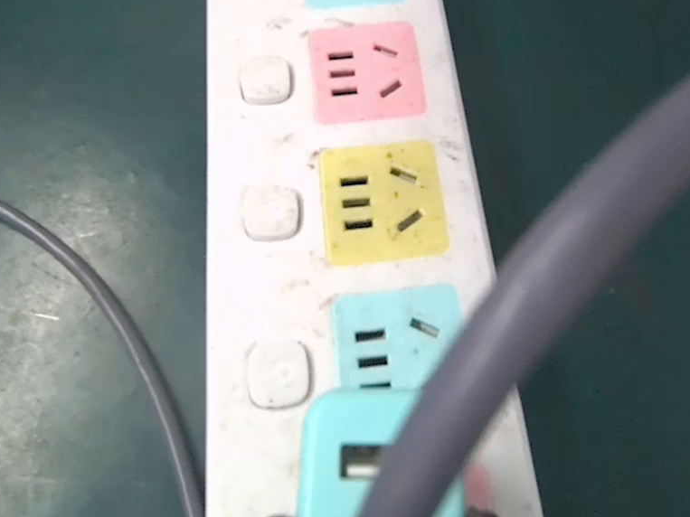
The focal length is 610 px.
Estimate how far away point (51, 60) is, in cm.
23.1
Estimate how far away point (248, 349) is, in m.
0.152
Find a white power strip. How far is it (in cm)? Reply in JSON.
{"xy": [333, 69], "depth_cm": 18.7}
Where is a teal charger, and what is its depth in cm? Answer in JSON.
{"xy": [351, 418], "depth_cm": 9.1}
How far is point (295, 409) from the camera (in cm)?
14.6
